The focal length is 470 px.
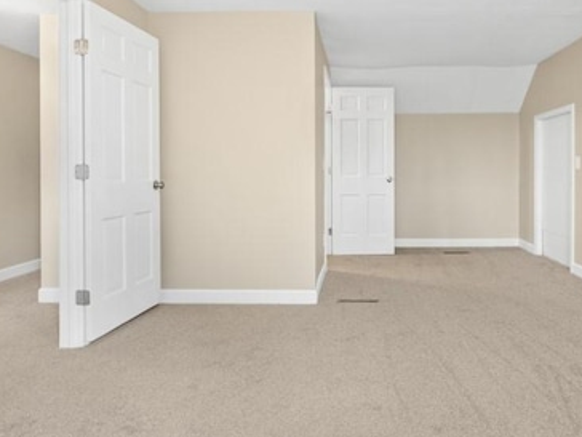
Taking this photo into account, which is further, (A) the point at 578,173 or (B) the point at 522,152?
(B) the point at 522,152

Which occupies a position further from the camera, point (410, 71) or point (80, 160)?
point (410, 71)

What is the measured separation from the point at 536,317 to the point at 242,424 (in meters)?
2.21

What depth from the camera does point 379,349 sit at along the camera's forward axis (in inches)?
106

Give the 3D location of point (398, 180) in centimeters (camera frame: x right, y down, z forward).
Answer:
(156, -55, 651)

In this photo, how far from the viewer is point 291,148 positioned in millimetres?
3662

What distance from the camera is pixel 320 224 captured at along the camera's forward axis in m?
4.26

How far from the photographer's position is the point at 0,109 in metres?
5.05

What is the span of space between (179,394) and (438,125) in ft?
17.3

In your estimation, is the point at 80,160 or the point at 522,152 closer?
the point at 80,160

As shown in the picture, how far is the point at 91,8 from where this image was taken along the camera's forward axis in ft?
9.45

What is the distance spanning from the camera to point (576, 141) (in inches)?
164

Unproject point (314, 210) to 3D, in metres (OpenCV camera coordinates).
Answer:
(0.20, -0.07, 3.67)

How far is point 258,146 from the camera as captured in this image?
3.71m

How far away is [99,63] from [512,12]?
2957 mm

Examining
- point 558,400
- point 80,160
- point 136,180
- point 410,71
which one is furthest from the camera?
point 410,71

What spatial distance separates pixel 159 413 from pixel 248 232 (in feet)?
5.96

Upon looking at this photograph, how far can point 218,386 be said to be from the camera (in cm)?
234

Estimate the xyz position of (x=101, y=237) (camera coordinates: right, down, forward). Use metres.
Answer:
(-1.11, 0.10, 3.06)

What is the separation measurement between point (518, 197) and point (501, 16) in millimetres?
3359

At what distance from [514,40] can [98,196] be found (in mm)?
3803

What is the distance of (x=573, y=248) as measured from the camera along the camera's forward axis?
14.1 feet

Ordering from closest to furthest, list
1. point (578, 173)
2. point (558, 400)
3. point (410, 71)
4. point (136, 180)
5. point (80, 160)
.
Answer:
point (558, 400)
point (80, 160)
point (136, 180)
point (578, 173)
point (410, 71)
